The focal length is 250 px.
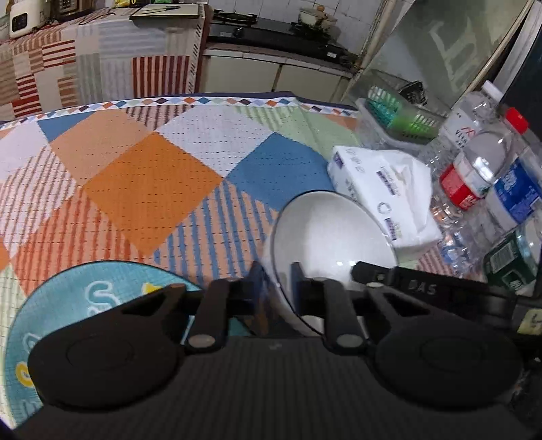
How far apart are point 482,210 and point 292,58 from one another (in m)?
1.060

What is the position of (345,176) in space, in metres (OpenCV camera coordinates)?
(0.079, -0.035, 0.269)

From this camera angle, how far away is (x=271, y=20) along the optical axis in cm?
112.5

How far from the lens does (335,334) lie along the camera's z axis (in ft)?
0.208

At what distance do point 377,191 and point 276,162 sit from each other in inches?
5.16

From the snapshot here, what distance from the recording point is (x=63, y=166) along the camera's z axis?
8.85 inches

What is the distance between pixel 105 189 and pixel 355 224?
249mm

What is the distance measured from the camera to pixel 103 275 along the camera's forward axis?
138mm

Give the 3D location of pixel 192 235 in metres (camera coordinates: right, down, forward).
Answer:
(-0.075, 0.025, 0.225)

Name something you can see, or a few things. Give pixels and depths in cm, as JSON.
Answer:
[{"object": "tissue pack", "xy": [383, 189], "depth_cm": 24.1}, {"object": "white bowl", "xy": [334, 233], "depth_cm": 19.5}]

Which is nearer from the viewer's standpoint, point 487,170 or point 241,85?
point 487,170

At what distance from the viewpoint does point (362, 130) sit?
381mm

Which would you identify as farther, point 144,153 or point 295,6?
point 295,6

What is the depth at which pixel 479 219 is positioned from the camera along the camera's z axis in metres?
0.227

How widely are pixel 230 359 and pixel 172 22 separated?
107.5 cm

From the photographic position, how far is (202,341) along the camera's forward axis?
60 mm

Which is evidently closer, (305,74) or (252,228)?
(252,228)

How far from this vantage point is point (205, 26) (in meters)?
0.789
